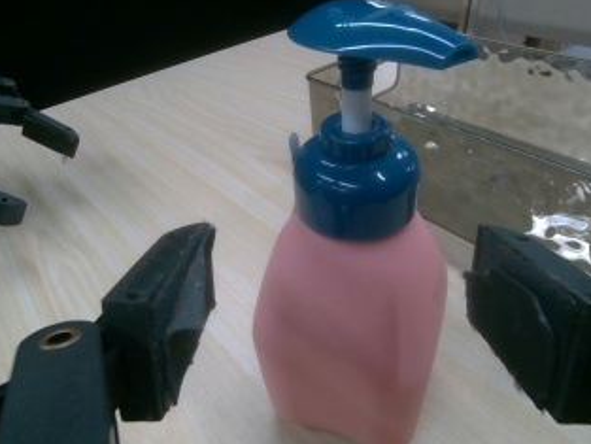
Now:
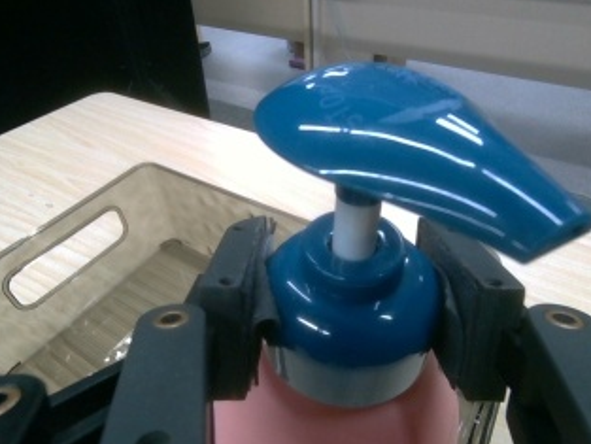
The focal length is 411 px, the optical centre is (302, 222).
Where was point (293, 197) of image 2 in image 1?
hidden
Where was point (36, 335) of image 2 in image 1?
hidden
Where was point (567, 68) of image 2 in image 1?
out of view
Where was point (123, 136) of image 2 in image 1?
hidden
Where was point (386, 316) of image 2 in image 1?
moved
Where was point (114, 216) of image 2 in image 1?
hidden
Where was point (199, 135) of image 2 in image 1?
hidden
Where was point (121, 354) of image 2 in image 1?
hidden
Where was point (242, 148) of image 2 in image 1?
hidden
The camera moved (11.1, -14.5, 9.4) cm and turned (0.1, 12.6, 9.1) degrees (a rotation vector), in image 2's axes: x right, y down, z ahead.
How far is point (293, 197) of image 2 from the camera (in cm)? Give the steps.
Same point in image 1: hidden, so can't triangulate
Depth: about 38.7 cm
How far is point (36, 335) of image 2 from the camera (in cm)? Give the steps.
Same point in image 1: hidden, so can't triangulate
Depth: about 26.5 cm
